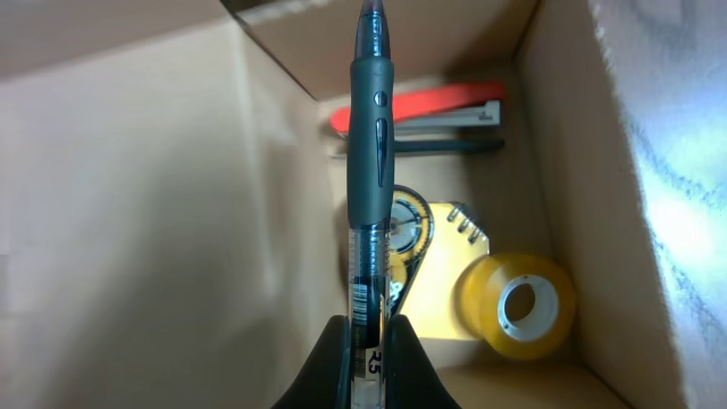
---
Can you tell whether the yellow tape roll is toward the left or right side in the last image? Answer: Right.
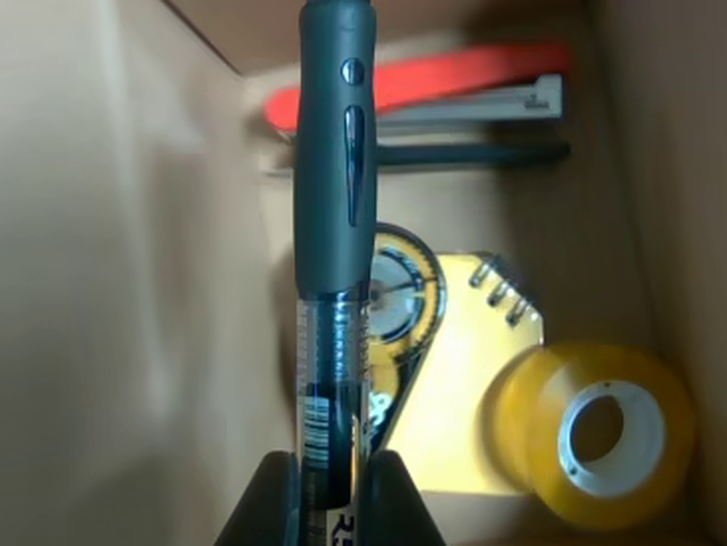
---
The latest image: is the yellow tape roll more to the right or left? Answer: Right.
